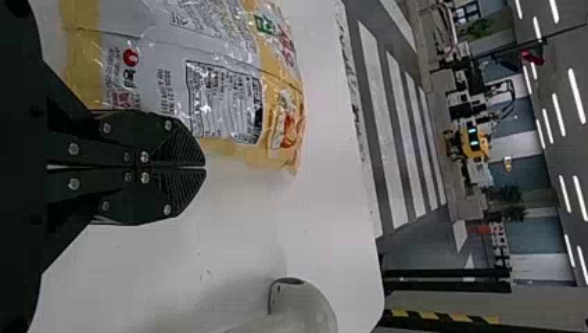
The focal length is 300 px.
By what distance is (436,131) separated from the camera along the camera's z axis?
234.90 inches

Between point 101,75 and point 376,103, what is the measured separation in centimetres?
323.2

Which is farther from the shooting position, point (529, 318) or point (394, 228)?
point (394, 228)

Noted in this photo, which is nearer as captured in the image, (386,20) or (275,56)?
(275,56)

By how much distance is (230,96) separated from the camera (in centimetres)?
22.7

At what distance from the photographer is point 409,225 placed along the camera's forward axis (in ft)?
11.116

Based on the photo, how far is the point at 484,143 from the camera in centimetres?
615.8

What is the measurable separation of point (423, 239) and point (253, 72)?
4.054m

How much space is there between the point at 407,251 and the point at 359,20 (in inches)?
100.33

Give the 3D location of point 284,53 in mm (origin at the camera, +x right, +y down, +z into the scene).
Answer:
(-14, -111, 300)

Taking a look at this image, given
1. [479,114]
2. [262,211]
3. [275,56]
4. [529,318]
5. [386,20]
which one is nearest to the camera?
[275,56]

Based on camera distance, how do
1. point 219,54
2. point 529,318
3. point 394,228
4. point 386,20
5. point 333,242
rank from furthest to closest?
point 386,20 > point 394,228 > point 529,318 > point 333,242 > point 219,54

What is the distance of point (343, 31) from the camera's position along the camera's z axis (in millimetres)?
2780

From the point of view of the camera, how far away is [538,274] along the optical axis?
32.239 feet

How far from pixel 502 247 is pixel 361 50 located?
1040.1 cm

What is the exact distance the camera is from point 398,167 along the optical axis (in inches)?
136.49

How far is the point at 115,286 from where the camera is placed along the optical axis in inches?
7.64

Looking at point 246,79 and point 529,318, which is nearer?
point 246,79

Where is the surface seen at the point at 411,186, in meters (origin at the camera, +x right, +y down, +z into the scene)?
(1.404, 0.267, 3.758)

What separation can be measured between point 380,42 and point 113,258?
414.8 centimetres

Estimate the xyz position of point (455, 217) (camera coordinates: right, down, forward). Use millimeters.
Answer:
(3024, 1002, 5781)

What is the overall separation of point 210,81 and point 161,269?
14.3 cm

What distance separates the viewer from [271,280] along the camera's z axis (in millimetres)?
313
